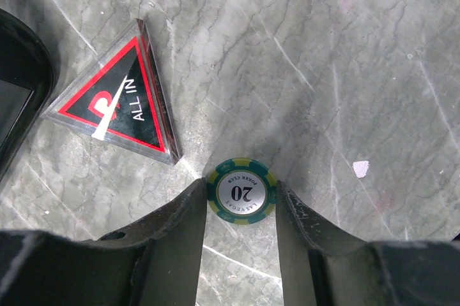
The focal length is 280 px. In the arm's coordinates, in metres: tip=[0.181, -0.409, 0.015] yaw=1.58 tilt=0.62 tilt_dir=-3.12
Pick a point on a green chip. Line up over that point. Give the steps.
Green chip: at (242, 183)
Spot straight below the gripper: (242, 186)
Offset right in the image ≈ 0.000 m
Offset up in the image ≈ 0.004 m
Image right, in the arm's axes = (cos(yaw), sin(yaw)) = (cos(1.58), sin(1.58)) = (-0.009, 1.000)
Image up, in the arm's axes = (-sin(yaw), cos(yaw)) = (-1.000, -0.009)
Move = offset right × image right + offset up × image up = 0.000 × (-0.009, 1.000) + 0.004 × (-1.000, -0.009) = (-0.004, 0.000) m
New position = tip + move = (0.181, -0.409) + (-0.004, 0.000) = (0.177, -0.409) m
Distance to move = √((-0.004)² + 0.000²) = 0.004 m
Lined up already (within 0.02 m)? 0.004 < 0.02, so yes
